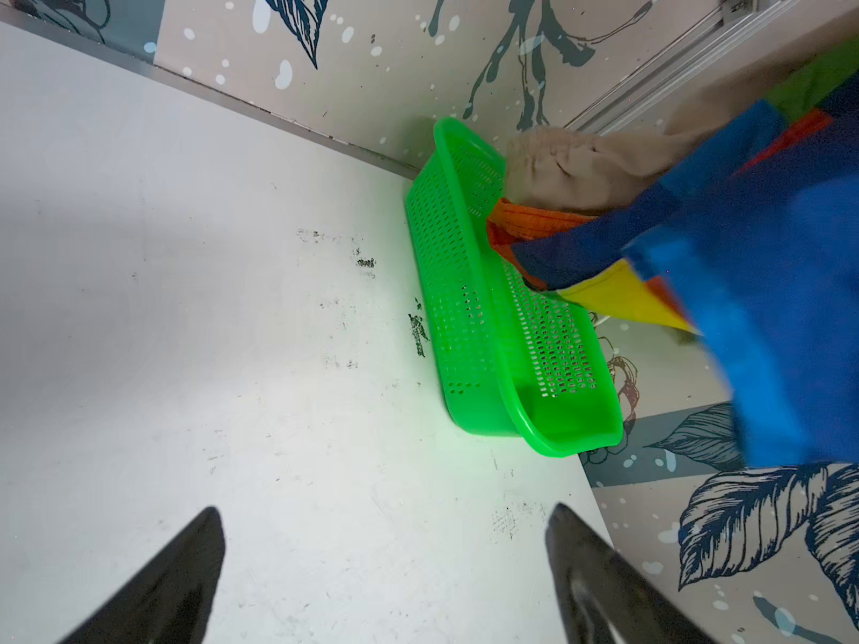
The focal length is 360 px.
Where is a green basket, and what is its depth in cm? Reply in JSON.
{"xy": [519, 356], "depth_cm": 47.4}
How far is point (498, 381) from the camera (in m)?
0.323
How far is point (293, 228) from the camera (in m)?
0.338
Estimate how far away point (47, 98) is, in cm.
23.7
